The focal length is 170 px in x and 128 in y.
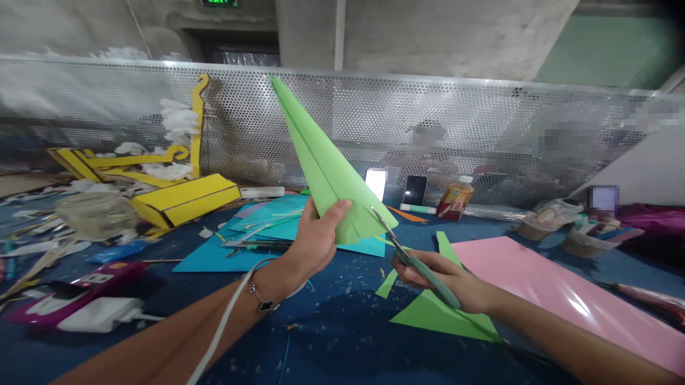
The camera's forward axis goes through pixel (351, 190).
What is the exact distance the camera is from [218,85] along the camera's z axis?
1.682 feet

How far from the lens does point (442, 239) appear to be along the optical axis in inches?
16.95

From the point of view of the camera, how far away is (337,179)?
0.742 feet

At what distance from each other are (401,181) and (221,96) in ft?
2.206

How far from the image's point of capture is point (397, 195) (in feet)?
2.116

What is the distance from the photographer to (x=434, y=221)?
53.8 centimetres

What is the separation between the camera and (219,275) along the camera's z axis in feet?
0.993

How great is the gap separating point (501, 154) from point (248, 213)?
837 millimetres

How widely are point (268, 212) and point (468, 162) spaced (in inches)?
26.74

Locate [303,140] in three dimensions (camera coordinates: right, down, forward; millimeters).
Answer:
(-63, -87, 226)

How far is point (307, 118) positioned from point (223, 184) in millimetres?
418

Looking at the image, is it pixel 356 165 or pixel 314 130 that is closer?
pixel 314 130

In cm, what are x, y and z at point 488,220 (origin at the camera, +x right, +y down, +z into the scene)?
(44.7, 13.3, 56.4)

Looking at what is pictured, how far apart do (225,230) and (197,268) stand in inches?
4.93

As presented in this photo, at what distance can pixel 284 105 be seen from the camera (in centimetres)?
22.8

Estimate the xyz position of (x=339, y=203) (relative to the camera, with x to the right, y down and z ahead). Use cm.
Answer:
(-1.4, 2.2, 21.7)

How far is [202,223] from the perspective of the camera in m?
0.445

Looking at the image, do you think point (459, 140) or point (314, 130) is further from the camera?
point (459, 140)

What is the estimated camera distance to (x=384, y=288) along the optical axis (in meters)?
0.296

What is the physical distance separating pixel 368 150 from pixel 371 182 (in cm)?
14.7
